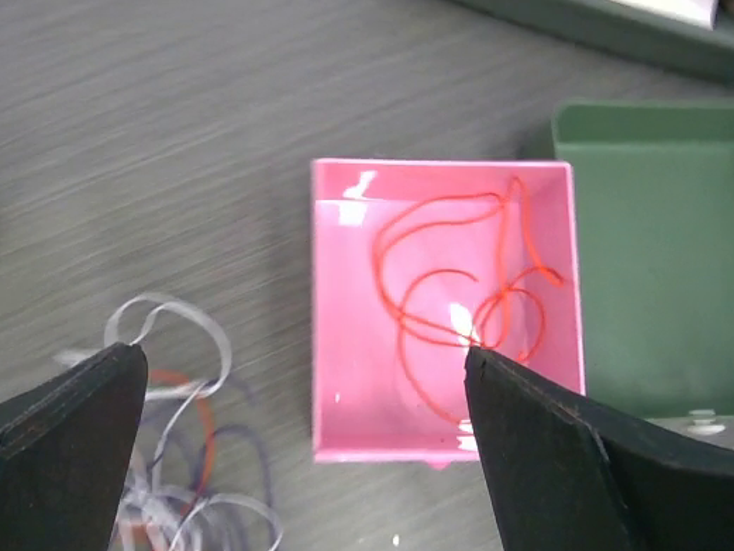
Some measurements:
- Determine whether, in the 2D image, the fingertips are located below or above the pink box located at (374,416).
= above
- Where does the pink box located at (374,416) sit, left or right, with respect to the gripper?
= right
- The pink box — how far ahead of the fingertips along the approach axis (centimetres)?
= 8.8
